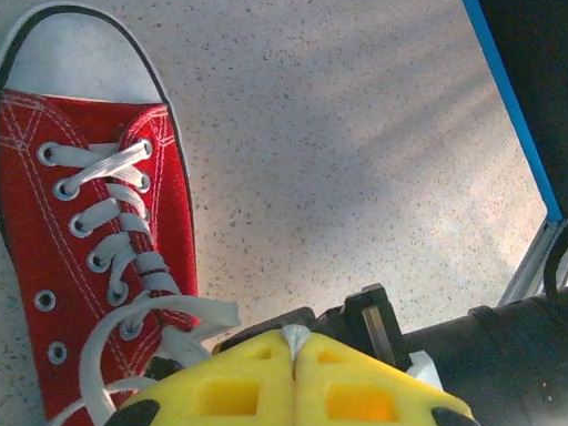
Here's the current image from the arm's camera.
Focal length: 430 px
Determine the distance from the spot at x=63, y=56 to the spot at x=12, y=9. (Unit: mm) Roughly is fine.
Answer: 61 mm.
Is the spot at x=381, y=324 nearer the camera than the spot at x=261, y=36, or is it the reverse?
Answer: The spot at x=381, y=324.
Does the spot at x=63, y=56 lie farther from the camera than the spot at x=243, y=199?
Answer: No.
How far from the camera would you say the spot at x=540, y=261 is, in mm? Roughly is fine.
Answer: 568 mm.
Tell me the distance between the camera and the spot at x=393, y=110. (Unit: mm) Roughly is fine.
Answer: 407 mm.
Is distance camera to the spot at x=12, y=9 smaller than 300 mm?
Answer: Yes.
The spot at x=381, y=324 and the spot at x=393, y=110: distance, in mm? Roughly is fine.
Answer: 287 mm.
